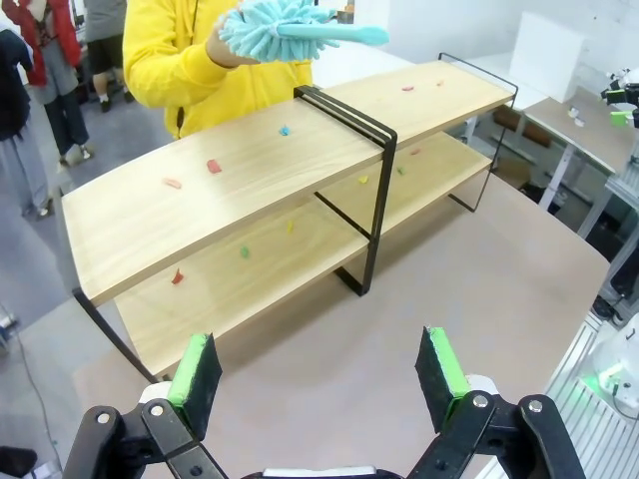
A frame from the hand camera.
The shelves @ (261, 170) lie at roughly 42.8 centimetres from the camera.
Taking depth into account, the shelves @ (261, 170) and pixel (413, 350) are 43.0 centimetres apart.
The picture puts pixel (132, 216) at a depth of 37.5 centimetres.
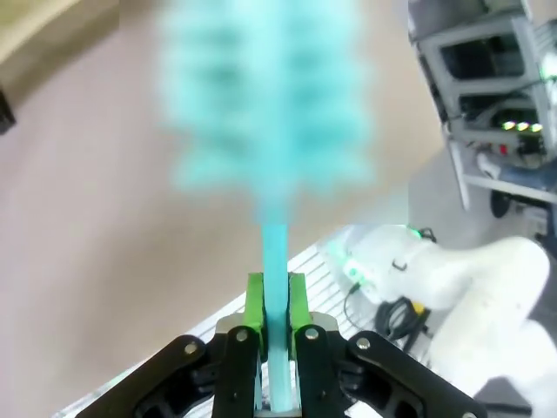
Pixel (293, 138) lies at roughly 9.9 centimetres from the camera.
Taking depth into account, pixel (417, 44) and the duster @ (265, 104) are 177.2 centimetres apart.
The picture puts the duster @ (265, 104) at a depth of 9.4 centimetres.
